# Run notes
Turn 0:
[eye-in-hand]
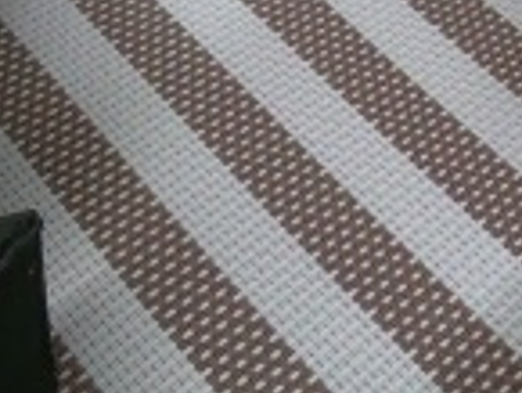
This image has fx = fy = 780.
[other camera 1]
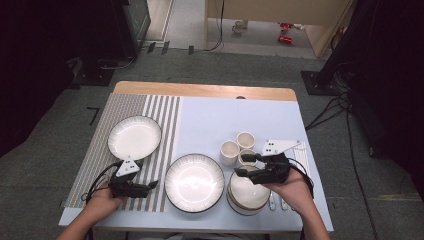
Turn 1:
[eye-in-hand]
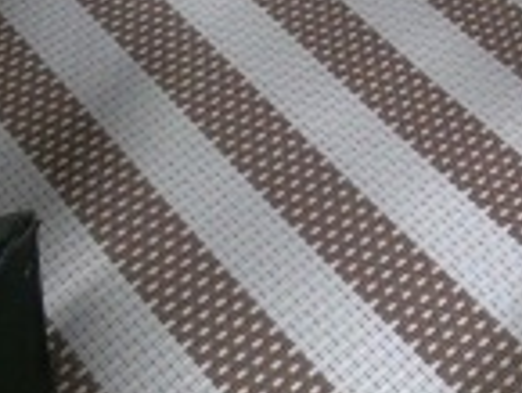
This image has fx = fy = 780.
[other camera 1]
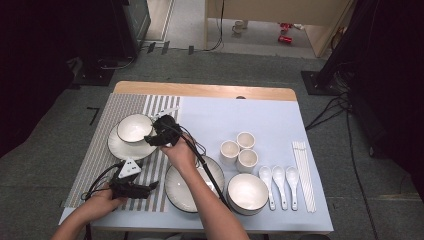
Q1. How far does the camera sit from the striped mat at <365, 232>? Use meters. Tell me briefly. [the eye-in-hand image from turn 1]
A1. It's roughly 0.110 metres from the lens.

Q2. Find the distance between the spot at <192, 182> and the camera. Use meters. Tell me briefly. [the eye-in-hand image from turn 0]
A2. Its depth is about 0.117 metres.

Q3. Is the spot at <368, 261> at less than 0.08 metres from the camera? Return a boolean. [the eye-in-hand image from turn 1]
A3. False

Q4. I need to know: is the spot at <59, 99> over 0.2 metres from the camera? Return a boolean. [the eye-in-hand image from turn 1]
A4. False

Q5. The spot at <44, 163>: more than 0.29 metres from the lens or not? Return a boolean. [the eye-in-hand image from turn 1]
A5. False

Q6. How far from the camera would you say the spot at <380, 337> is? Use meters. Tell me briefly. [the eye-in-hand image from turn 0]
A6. 0.105 metres, roughly.

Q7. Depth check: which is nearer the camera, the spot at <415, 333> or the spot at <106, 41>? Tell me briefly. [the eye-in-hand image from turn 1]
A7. The spot at <415, 333> is the nearer one.

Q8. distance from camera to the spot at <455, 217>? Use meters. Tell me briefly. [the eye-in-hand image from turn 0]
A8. Somewhere near 0.115 metres.

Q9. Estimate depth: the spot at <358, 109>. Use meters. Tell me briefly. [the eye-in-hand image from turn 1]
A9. The camera is 0.121 metres from the spot at <358, 109>.

